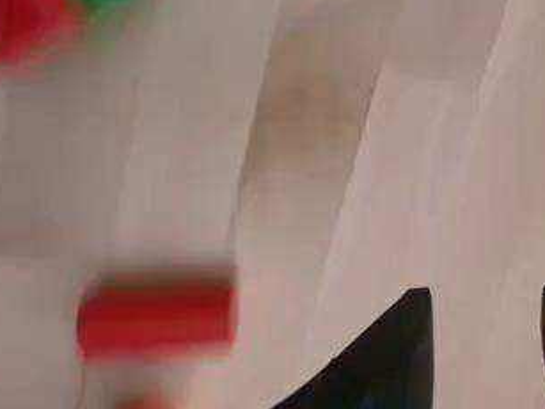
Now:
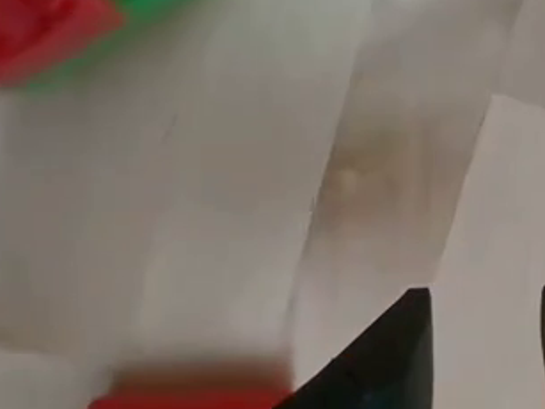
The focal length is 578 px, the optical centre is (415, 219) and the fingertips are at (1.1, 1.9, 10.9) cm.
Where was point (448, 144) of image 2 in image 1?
[349, 101]
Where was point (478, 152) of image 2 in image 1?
[373, 106]
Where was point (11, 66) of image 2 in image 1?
[18, 60]
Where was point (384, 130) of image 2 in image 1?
[298, 89]
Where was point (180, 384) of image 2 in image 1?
[150, 284]
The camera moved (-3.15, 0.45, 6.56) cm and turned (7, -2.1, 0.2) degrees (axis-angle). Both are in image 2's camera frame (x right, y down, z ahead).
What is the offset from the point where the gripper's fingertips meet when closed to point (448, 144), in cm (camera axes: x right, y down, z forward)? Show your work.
In image 1: (349, 101)
Lens distortion: small
With the camera's turn undone = (349, 101) rotated by (-7, 2.1, -0.2) degrees = (371, 174)
Disparity in x = 371 - 448 = -77 px
Pixels from centre = 371 - 415 = -44 px
Depth = (focal length × move right - pixels from centre × move ahead) / disparity = (578 × (-3.15) - (-44) × 6.56) / (-77) = (-1820.7 - (-288.64)) / (-77) = -1532.06 / (-77) = 19.9 cm
Right of the camera = (x - centre x) × depth / focal length = (448 - 415) × 19.9 / 578 = 1.1 cm
Down from the camera = (y - centre y) × depth / focal length = (144 - 219) × 19.9 / 578 = -2.6 cm
Offset = (right, down, depth) - fingertips = (1.1, -2.6, 19.9) - (1.1, 1.9, 10.9) = (0.0, -4.5, 9.0) cm
If I closed now, would that point be between the fingertips? no
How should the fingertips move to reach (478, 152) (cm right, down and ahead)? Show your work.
In image 1: (373, 106)
Lens distortion: small
With the camera's turn undone = (373, 106) rotated by (-7, 2.1, -0.2) degrees = (395, 178)
Disparity in x = 395 - 478 = -83 px
Pixels from centre = 395 - 415 = -20 px
Depth = (focal length × move right - pixels from centre × move ahead) / disparity = (578 × (-3.15) - (-20) × 6.56) / (-83) = (-1820.7 - (-131.2)) / (-83) = -1689.5 / (-83) = 20.4 cm
Right of the camera = (x - centre x) × depth / focal length = (478 - 415) × 20.4 / 578 = 2.2 cm
Down from the camera = (y - centre y) × depth / focal length = (152 - 219) × 20.4 / 578 = -2.4 cm
Offset = (right, down, depth) - fingertips = (2.2, -2.4, 20.4) - (1.1, 1.9, 10.9) = (1.1, -4.3, 9.5) cm
If I closed now, would that point be between the fingertips? no
